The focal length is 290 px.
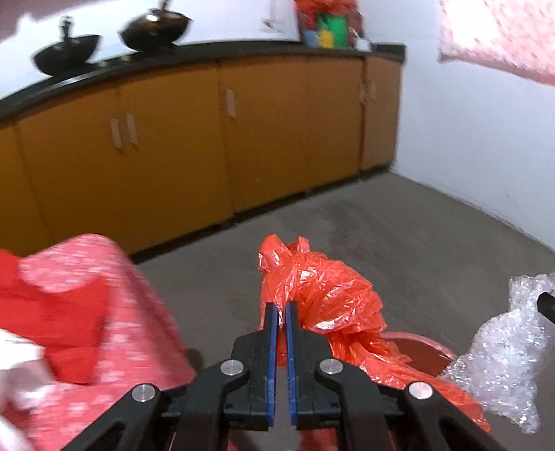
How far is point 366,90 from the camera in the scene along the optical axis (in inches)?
53.35

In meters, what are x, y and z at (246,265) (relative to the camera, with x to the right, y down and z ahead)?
(-0.118, 0.150, 1.060)

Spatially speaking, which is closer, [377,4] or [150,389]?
[150,389]

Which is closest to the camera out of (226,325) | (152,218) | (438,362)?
(438,362)

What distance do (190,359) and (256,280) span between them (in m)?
0.369

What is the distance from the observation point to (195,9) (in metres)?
1.184

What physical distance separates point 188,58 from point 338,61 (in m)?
0.719

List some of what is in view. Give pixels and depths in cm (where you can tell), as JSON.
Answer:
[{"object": "floor", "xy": [399, 234], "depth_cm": 118.0}, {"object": "pink patterned curtain", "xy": [538, 7]}, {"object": "dark counter", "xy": [190, 55], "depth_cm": 84.3}]

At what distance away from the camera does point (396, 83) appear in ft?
4.800

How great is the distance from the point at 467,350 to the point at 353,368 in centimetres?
85.8

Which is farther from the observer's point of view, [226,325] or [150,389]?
[226,325]

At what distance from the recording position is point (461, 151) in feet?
4.371

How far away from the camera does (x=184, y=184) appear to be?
1049 millimetres

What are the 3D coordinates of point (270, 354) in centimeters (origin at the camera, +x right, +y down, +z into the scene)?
(-0.2, 4.0, 8.2)

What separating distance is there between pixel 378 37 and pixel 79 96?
169.9cm

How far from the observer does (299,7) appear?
4.623 feet

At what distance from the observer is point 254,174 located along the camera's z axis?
1.217m

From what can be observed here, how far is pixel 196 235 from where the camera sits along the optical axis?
123.6 centimetres
